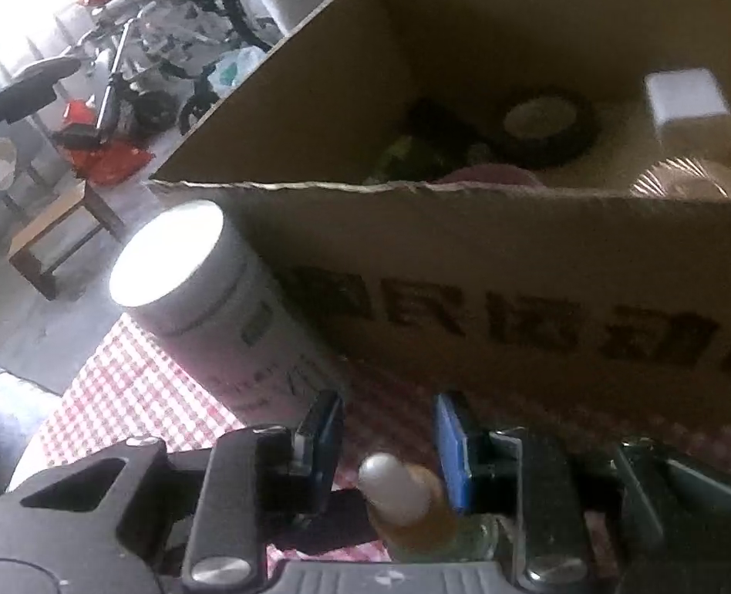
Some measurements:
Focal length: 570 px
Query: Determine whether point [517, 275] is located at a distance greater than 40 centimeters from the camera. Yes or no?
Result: no
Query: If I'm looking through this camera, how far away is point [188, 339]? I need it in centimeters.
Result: It's 20.0 centimeters away.
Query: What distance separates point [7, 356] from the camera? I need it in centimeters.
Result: Point [7, 356] sits about 138.4 centimeters away.
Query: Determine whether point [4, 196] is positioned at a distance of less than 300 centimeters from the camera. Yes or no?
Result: yes
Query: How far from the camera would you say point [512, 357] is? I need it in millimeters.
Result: 202 millimeters, roughly.
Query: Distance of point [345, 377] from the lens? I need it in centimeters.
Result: Depth: 25.7 centimeters.
